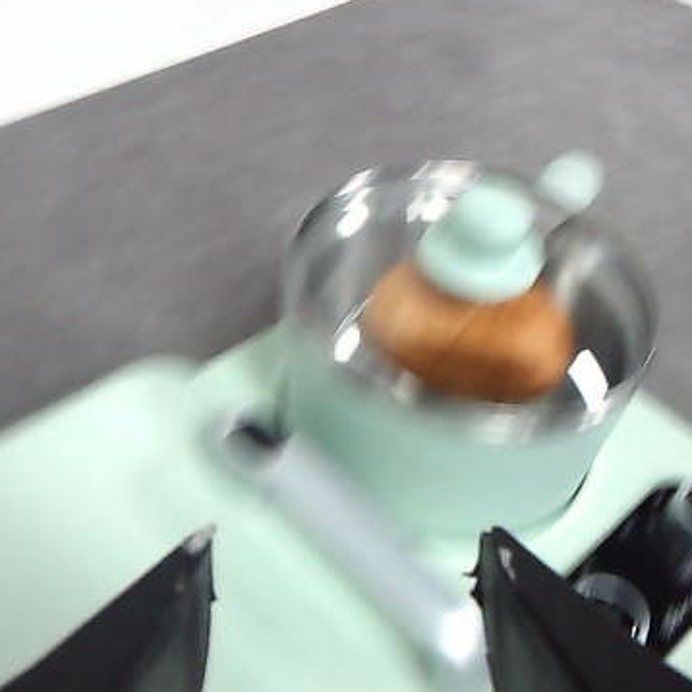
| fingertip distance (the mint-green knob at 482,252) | 23.4 cm |
